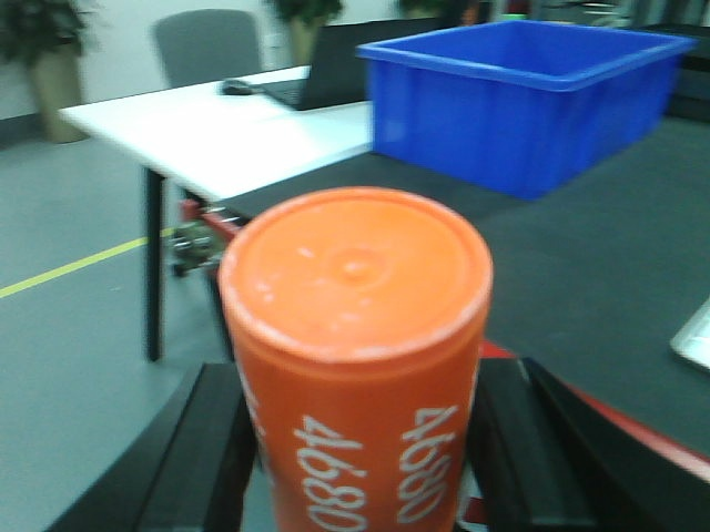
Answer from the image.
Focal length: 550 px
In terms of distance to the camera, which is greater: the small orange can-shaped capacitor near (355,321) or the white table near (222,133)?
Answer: white table
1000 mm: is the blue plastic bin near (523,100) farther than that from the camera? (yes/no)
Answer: No
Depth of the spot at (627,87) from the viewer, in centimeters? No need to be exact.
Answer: 86
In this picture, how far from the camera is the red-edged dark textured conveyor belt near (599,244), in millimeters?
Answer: 697
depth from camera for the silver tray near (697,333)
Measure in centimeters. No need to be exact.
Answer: 54
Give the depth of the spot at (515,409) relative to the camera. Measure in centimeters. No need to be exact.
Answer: 10
